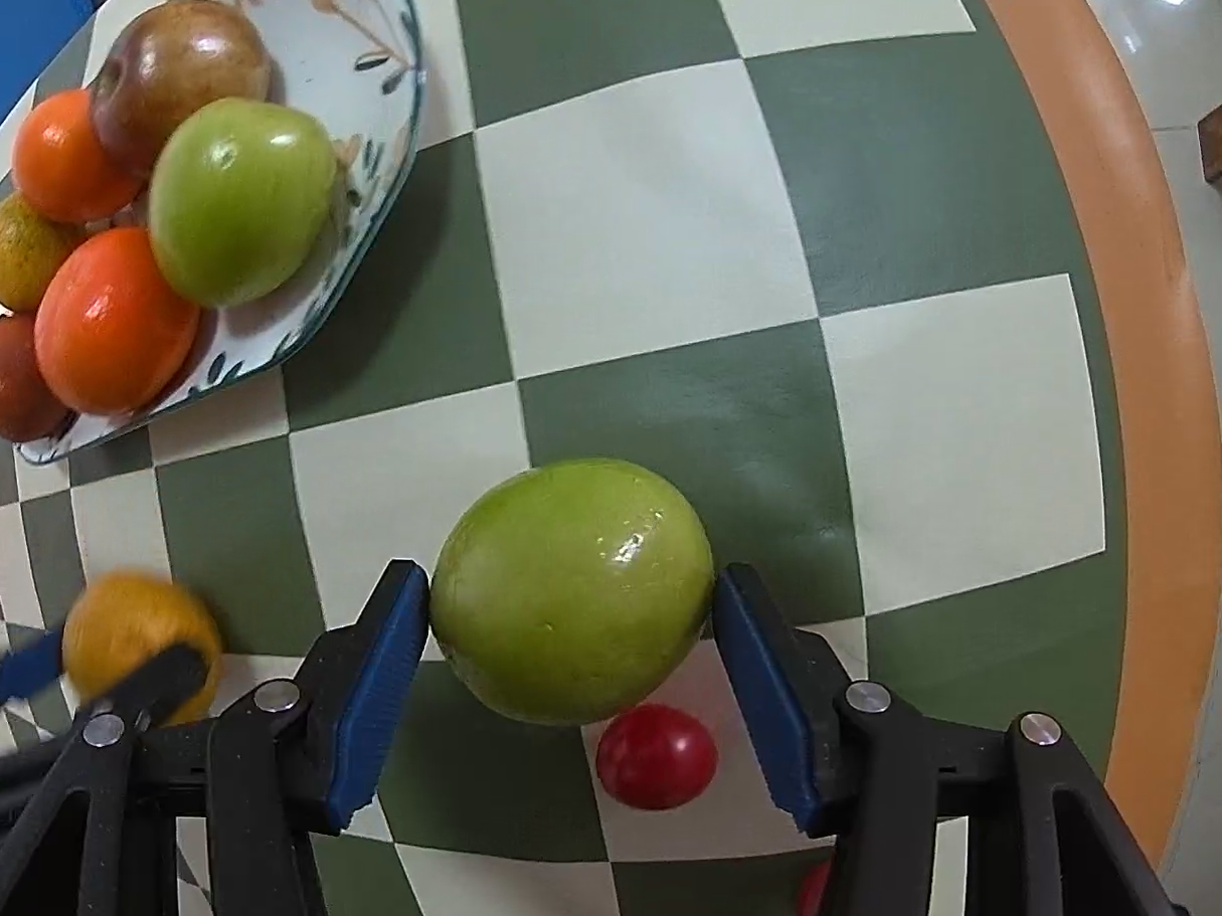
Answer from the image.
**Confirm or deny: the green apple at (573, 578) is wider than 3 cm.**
Yes.

